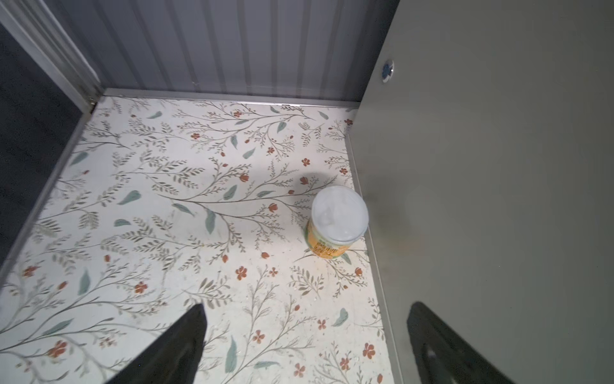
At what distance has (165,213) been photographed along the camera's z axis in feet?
1.097

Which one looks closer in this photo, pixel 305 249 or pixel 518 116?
pixel 518 116

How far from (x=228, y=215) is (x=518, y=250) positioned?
13.18 inches

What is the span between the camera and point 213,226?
335 mm

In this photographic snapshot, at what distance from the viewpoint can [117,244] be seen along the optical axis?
1.002 feet

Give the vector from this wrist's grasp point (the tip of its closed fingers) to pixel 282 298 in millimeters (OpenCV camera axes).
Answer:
(-33, 88, 206)

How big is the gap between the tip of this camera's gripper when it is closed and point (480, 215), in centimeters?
15.7

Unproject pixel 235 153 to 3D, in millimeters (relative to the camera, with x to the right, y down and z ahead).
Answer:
(-134, -67, 401)

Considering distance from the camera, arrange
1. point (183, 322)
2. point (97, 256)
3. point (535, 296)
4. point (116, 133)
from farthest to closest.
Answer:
point (116, 133), point (97, 256), point (535, 296), point (183, 322)

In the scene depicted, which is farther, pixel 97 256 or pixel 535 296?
pixel 97 256

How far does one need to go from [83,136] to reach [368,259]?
52.7 cm

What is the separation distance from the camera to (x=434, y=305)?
0.711 ft

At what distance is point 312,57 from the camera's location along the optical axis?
17.61 inches

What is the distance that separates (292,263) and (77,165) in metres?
0.381

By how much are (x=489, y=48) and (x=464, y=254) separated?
5.80 inches

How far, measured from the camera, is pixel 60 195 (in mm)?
326

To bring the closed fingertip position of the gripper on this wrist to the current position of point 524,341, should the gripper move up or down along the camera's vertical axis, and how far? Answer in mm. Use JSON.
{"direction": "down", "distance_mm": 41}

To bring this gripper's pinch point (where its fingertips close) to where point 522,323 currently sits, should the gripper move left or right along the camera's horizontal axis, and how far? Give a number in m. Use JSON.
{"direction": "right", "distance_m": 0.142}

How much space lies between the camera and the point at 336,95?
53.4 centimetres

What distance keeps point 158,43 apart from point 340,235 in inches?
18.33

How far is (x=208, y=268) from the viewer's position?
1.003ft

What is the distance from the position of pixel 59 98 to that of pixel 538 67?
2.193 feet

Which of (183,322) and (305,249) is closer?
(183,322)

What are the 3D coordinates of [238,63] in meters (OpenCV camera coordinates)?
(-0.143, -0.249, 0.445)

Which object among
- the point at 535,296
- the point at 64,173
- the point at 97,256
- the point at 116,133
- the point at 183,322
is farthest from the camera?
the point at 116,133

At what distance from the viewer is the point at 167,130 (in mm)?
406

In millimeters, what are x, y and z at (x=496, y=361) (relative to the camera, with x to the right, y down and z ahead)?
(141, 118, 161)
